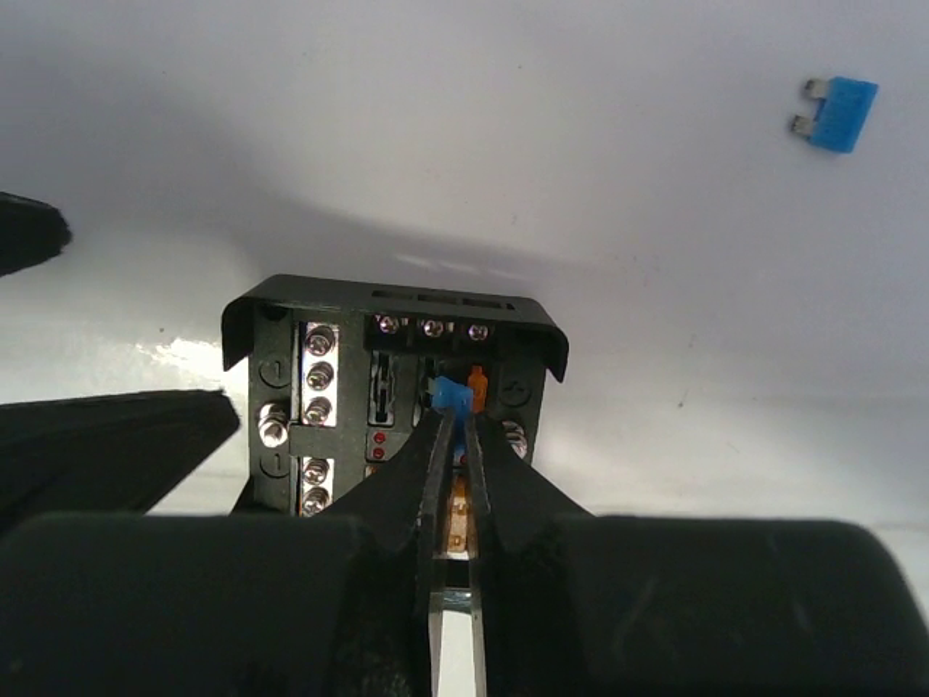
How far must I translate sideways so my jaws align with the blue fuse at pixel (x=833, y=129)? 110 mm to the right or so.
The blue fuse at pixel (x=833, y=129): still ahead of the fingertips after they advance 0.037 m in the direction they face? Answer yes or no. Yes.
